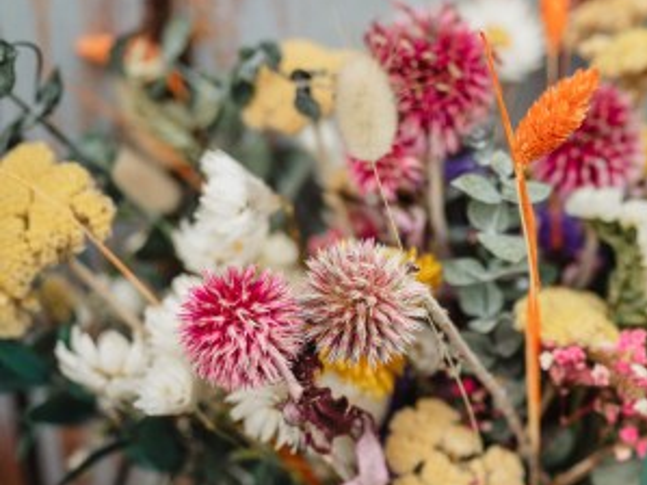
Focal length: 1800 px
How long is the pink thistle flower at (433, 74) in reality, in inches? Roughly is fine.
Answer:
Approx. 2 in
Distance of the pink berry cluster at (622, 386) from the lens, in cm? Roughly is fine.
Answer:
Approx. 62 cm
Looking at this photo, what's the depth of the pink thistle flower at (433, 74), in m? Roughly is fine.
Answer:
Approx. 0.62 m
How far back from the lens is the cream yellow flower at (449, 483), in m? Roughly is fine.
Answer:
Approx. 0.64 m
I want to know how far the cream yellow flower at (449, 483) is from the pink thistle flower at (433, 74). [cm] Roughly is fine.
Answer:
Approx. 14 cm
